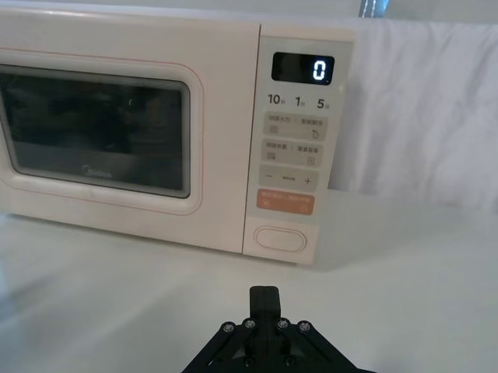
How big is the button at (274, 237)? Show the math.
True size ≈ 5.6 cm
Edges: (254, 235), (306, 242)
Apparent size = √((306 - 254)² + (242 - 235)²) = 52 px
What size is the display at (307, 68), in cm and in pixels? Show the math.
True size ≈ 5.1 cm
Edges: (272, 66), (332, 71)
Apparent size = √((332 - 272)² + (71 - 66)²) = 60 px
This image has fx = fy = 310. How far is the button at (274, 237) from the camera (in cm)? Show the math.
Distance = focal length · true size / apparent size = 310 · 5.6 / 52 = 33.4 cm
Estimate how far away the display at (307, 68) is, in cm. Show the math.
Distance = focal length · true size / apparent size = 310 · 5.1 / 60 = 26.4 cm
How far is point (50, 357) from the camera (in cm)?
23.7
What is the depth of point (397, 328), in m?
0.292
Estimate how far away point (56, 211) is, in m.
0.375
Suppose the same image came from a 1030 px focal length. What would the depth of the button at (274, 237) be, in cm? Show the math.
Distance = focal length · true size / apparent size = 1030 · 5.6 / 52 = 110.9 cm
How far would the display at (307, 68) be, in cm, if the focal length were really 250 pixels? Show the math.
Distance = focal length · true size / apparent size = 250 · 5.1 / 60 = 21.2 cm
